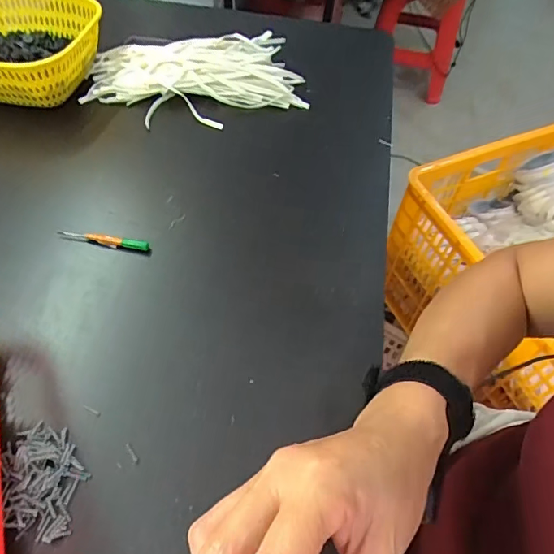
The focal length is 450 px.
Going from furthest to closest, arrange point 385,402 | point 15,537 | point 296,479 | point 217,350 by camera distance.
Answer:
point 217,350 > point 15,537 > point 385,402 > point 296,479

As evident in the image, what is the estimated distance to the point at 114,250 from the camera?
1.579ft

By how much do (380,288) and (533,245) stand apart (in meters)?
0.138

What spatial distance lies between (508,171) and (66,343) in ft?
2.976

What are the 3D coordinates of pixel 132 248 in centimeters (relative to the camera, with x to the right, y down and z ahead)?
(-15.4, -3.1, 48.0)

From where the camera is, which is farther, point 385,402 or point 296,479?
point 385,402

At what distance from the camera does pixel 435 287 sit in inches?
31.81

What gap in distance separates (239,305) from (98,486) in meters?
0.205

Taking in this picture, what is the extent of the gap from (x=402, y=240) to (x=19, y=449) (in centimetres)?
70.1

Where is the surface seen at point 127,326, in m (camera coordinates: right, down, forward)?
(-0.145, 0.048, 0.439)

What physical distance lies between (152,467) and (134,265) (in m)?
0.207

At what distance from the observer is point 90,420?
0.375 m

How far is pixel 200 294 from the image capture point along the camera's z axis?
47.2 cm

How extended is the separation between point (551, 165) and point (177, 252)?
0.824 meters

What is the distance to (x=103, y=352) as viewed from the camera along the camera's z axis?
1.379 ft

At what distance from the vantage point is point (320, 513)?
182 millimetres

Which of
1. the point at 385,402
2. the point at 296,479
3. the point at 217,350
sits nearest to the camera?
the point at 296,479

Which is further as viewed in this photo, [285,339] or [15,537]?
[285,339]

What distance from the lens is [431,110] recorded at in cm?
221.7

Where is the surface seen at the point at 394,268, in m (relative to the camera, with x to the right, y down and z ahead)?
(0.239, -0.017, 0.922)

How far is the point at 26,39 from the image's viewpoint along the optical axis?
0.625 metres

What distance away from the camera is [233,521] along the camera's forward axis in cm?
18.9

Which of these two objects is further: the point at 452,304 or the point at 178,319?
the point at 178,319
